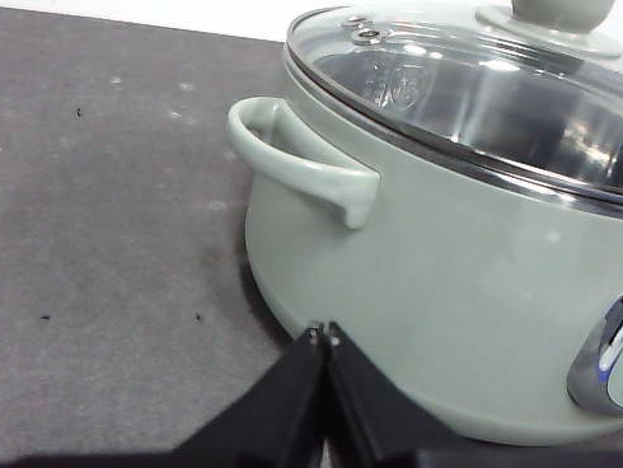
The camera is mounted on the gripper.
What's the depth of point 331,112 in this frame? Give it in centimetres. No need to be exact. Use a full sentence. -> The range from the camera to point 331,112 is 22 centimetres.
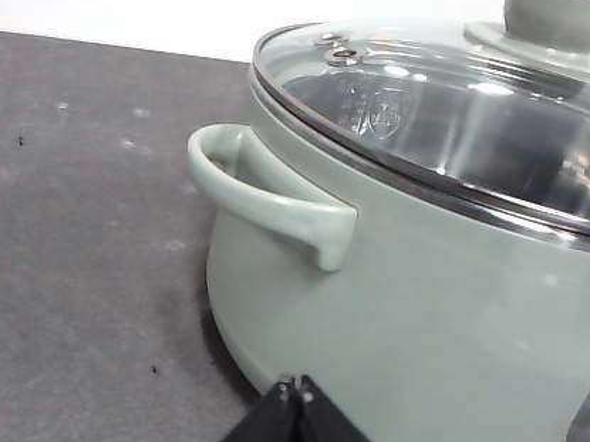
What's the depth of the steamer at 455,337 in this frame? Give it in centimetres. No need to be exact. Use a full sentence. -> The range from the camera to the steamer at 455,337 is 21 centimetres.
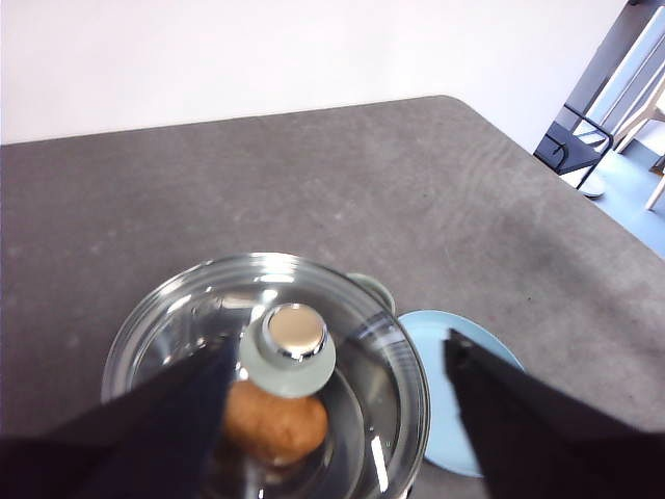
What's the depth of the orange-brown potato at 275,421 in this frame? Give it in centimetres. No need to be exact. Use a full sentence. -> The range from the camera to the orange-brown potato at 275,421 is 37 centimetres.
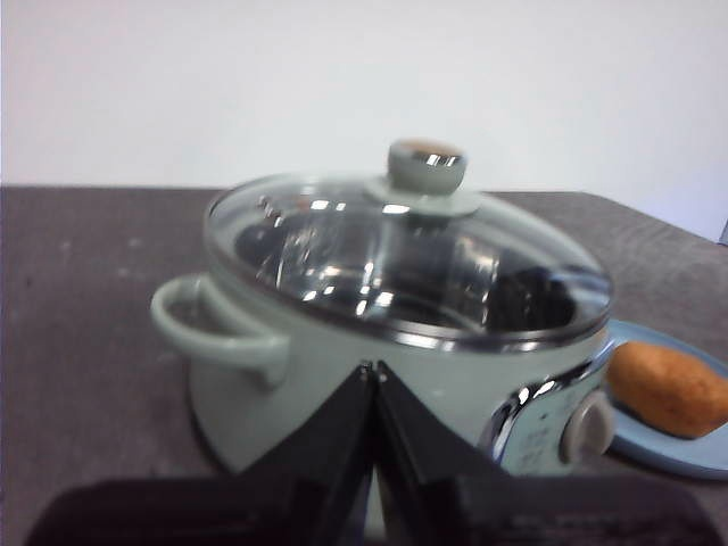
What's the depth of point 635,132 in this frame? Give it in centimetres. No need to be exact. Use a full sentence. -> The range from the camera to point 635,132 is 116 centimetres.
